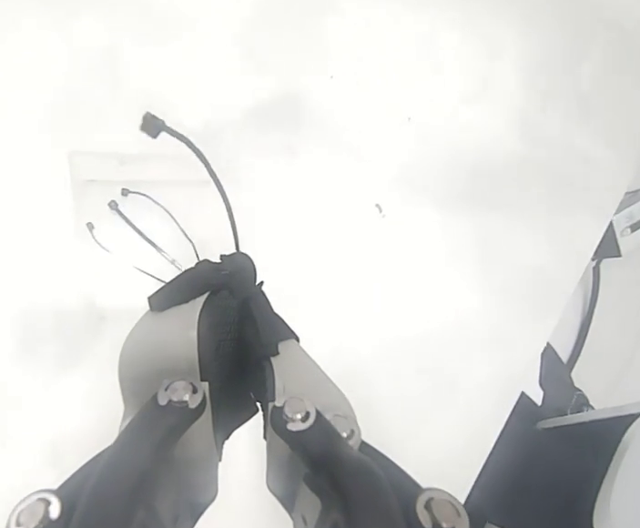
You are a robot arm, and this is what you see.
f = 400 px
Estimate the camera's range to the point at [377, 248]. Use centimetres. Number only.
33

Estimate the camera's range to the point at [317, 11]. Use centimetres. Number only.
32

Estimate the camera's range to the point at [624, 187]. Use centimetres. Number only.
47

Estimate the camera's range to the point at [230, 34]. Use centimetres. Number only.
29

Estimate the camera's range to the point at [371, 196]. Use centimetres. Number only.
33

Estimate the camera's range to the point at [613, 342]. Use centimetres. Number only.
168

